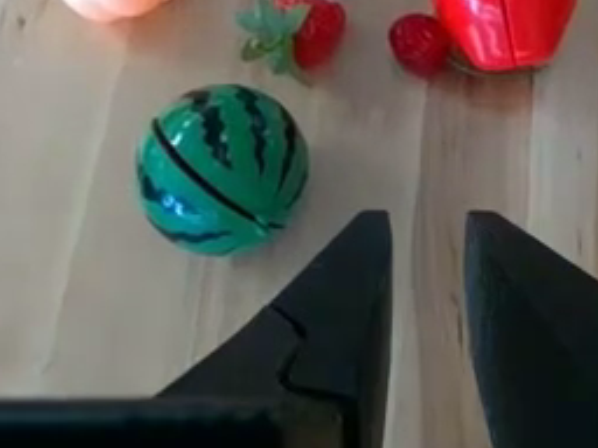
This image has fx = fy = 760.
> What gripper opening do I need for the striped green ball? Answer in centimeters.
5.5 cm
